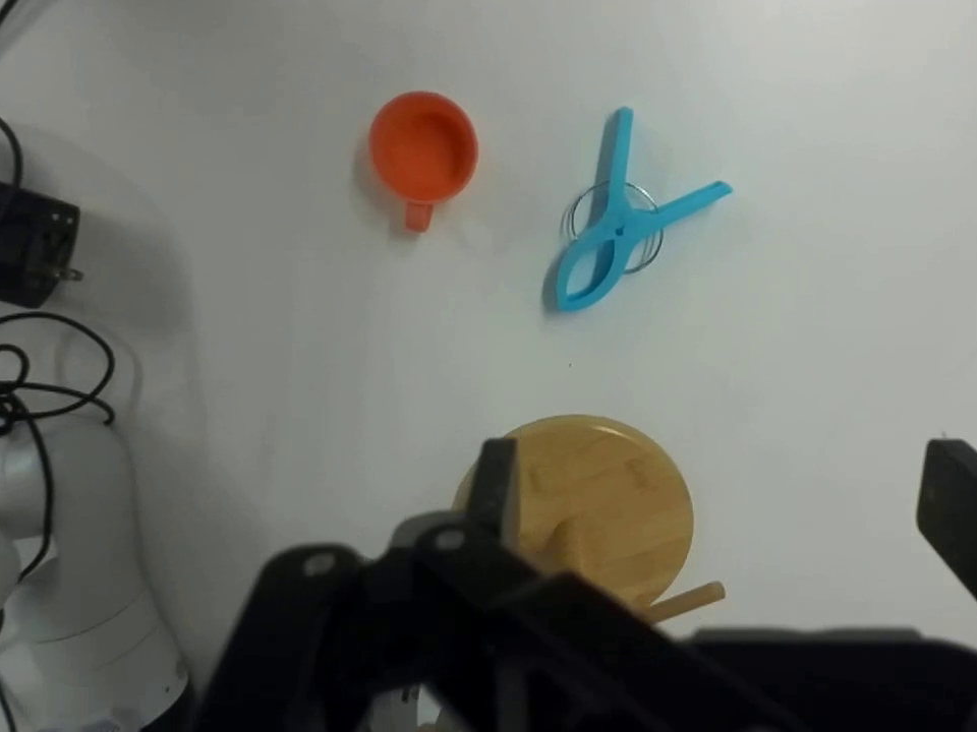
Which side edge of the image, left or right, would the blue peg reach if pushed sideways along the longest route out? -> Left.
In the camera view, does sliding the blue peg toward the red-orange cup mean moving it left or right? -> Left.
